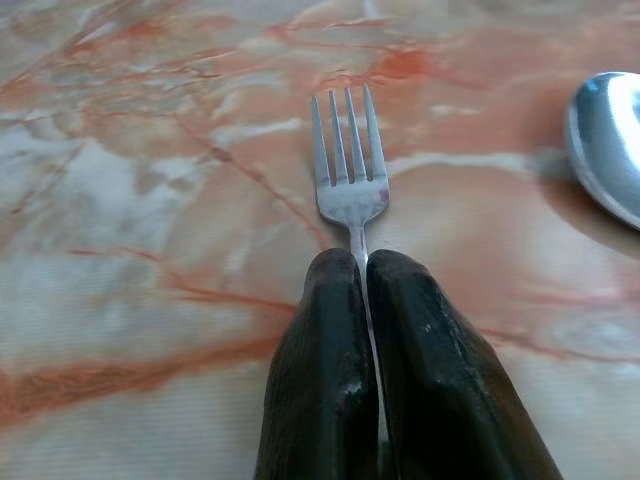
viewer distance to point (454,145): 14.0 cm
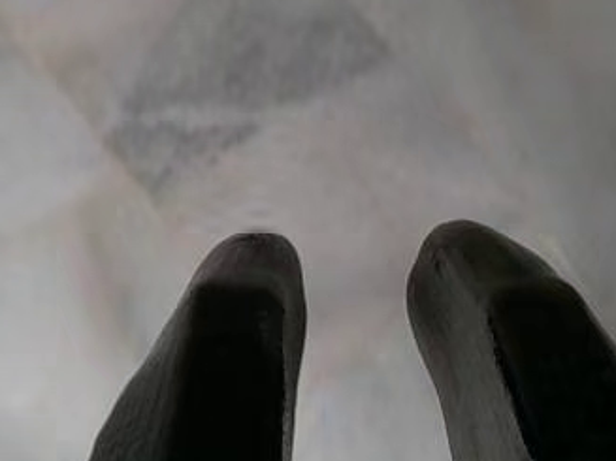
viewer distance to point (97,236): 70.6 cm
